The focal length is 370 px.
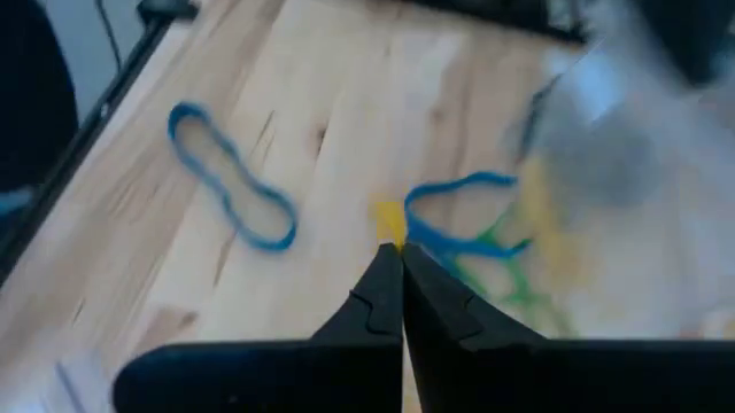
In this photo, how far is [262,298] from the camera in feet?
0.899

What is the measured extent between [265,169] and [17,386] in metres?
0.216

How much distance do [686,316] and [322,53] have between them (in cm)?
41.0

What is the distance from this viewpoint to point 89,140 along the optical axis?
311 mm

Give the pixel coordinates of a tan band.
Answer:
[388, 218]

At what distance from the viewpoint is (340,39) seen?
15.58 inches

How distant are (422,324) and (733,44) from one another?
17.4 centimetres

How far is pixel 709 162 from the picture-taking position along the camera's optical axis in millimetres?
387

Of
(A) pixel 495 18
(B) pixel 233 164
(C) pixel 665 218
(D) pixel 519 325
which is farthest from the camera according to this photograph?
(A) pixel 495 18

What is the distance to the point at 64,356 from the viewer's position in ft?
0.796

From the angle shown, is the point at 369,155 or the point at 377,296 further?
the point at 369,155

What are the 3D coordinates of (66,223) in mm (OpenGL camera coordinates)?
(-228, -13, -279)

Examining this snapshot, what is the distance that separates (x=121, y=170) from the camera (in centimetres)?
30.3

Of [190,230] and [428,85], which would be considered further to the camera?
[428,85]

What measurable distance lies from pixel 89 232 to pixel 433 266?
295mm

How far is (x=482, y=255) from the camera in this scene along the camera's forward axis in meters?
0.310

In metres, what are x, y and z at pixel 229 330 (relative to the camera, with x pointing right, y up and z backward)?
(-0.097, -0.089, -0.262)

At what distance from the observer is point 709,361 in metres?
0.035
